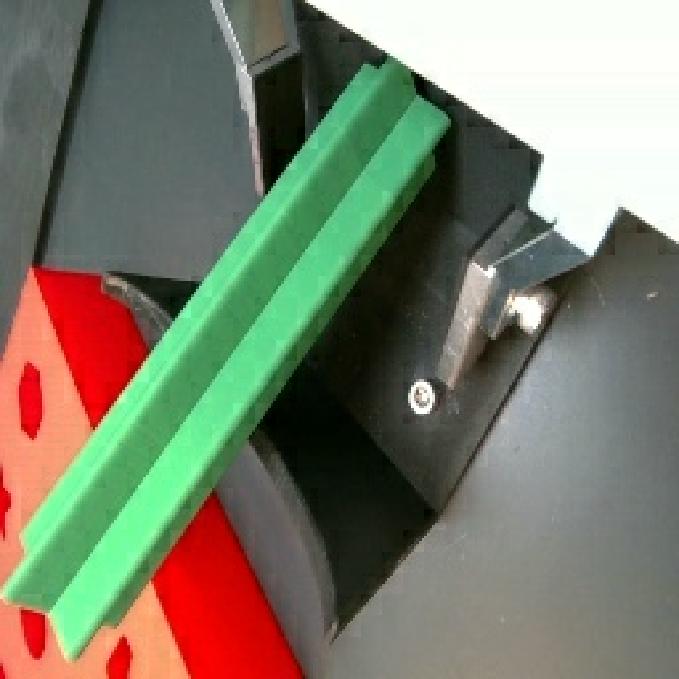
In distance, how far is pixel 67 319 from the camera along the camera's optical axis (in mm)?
234

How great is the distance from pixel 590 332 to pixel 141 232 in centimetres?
24.8

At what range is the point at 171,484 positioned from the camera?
0.110 metres

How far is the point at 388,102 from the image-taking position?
0.126m

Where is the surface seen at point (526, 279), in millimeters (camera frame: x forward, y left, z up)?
(97, -46, 11)

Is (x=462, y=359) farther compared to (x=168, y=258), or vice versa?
(x=168, y=258)

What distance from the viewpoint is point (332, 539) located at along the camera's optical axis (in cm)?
11.4

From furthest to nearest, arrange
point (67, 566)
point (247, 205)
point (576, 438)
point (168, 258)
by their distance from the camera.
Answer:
point (168, 258)
point (247, 205)
point (576, 438)
point (67, 566)

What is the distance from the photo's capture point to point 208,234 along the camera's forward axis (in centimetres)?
22.9

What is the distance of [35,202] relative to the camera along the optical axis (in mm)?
318

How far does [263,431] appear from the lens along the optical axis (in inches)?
5.19

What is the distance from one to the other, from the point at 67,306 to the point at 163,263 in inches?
2.22

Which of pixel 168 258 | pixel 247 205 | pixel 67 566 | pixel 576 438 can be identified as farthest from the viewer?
pixel 168 258

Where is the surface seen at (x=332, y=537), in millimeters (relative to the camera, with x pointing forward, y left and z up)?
(115, 0, -40)

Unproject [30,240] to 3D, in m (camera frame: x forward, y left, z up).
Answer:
(0.326, 0.239, 0.061)

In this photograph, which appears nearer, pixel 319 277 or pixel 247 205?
pixel 319 277

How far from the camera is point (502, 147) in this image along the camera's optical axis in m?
0.121

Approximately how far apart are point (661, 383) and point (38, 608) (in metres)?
0.179

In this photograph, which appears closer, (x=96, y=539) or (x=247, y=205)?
(x=96, y=539)

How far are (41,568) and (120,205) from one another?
21.7 centimetres

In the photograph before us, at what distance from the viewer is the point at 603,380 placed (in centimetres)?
13.0

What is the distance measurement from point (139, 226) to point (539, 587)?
0.851ft

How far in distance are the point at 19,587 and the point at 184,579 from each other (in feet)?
0.304
